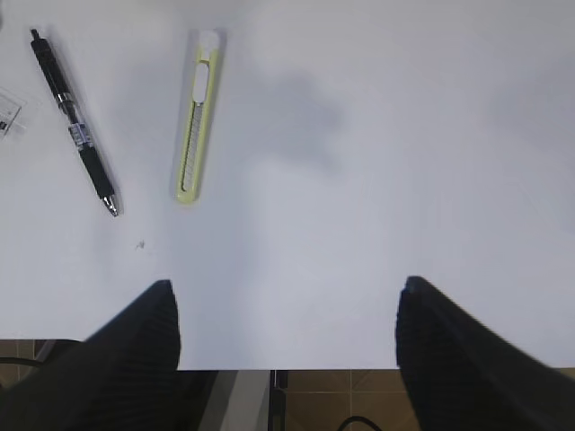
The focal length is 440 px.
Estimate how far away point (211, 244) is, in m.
0.34
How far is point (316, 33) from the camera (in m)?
0.33
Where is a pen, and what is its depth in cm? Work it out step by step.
Location: (47, 60)
Edge pixels: (33, 28), (116, 215)
Apparent size = sqrt((116 - 33)^2 + (215 - 28)^2) = 205 px
Real size ≈ 14.5 cm
Distance from the camera = focal length * real size / apparent size = 440 * 14.5 / 205 = 31.1 cm
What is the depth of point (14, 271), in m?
0.34
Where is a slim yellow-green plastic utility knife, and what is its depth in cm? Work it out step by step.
Location: (196, 130)
Edge pixels: (185, 203), (212, 30)
Apparent size = sqrt((212 - 185)^2 + (203 - 30)^2) = 175 px
Real size ≈ 12.7 cm
Distance from the camera = focal length * real size / apparent size = 440 * 12.7 / 175 = 31.9 cm
